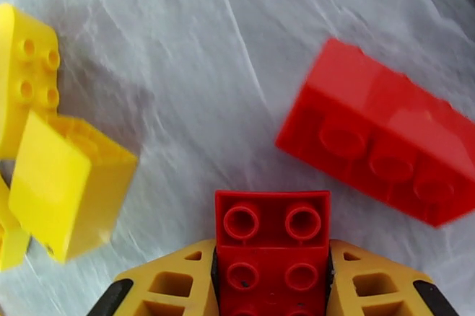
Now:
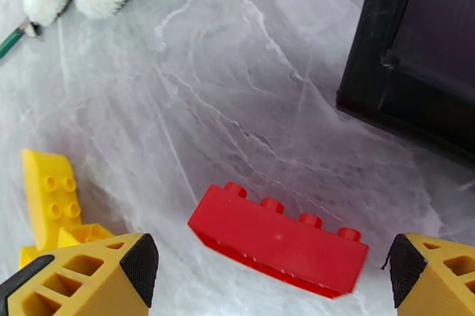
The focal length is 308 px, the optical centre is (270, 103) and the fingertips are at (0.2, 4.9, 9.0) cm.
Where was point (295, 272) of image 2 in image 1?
[451, 162]
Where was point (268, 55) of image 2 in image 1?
out of view
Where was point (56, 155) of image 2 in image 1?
[40, 22]
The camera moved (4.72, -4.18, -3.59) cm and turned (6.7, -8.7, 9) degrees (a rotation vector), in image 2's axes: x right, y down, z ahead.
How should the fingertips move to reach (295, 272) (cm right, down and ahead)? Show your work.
Match in image 1: (451, 162)
Lens distortion: too large to triangulate
Depth ≈ 9.1 cm
Right of the camera ≈ 0.9 cm
Down from the camera ≈ 5.7 cm
From the fingertips = (right, down, depth) - fingertips = (0.9, 5.7, 9.1) - (0.2, 4.9, 9.0) = (0.7, 0.8, 0.1) cm
Between the fingers? yes
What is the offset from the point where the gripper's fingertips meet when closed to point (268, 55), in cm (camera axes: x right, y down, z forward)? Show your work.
Match in image 1: out of view, so can't triangulate
Depth ≈ 14.7 cm
Right of the camera = (x - centre x) · depth / focal length = (268 - 270) · 14.7 / 308 = -0.1 cm
Down from the camera = (y - centre y) · depth / focal length = (55 - 103) · 14.7 / 308 = -2.3 cm
From the fingertips = (right, down, depth) - fingertips = (-0.1, -2.3, 14.7) - (0.2, 4.9, 9.0) = (-0.3, -7.2, 5.7) cm
Between the fingers? no
